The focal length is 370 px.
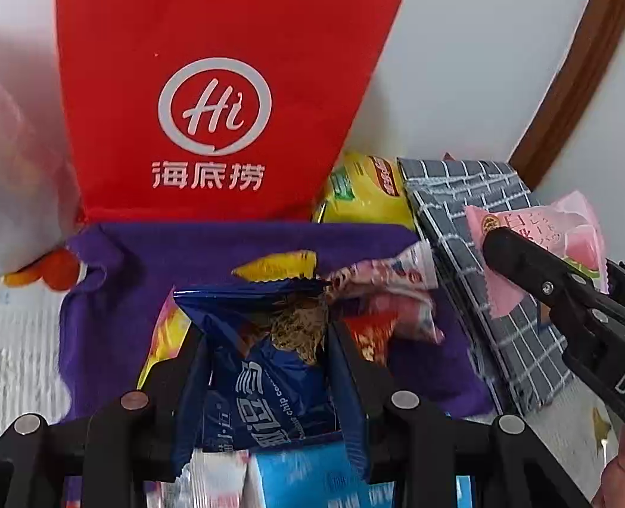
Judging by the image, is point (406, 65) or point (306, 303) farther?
point (406, 65)

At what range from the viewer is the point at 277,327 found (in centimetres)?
11.3

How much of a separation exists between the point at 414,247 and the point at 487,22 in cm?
34.2

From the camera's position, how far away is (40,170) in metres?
0.243

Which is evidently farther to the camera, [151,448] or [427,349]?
[427,349]

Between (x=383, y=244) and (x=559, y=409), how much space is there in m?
0.318

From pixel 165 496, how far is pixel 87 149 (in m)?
0.253

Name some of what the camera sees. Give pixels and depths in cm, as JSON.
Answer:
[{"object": "purple cloth", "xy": [210, 250], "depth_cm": 33.8}, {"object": "red paper bag", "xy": [214, 86], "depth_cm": 22.9}, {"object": "dark blue cookie packet", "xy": [268, 353], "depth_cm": 10.7}]

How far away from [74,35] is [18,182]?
131mm

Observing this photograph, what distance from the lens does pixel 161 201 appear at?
0.980 ft

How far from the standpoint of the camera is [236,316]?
0.112 m

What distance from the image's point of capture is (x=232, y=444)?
11.0cm

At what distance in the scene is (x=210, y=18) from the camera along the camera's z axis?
0.187 m

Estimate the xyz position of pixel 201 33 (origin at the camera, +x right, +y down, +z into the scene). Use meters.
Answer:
(-0.067, -0.140, 0.193)

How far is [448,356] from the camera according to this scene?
0.324 metres

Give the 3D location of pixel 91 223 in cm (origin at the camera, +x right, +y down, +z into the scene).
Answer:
(-19.8, -2.6, 28.6)

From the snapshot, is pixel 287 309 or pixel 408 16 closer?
pixel 287 309

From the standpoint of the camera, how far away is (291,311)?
0.117 meters
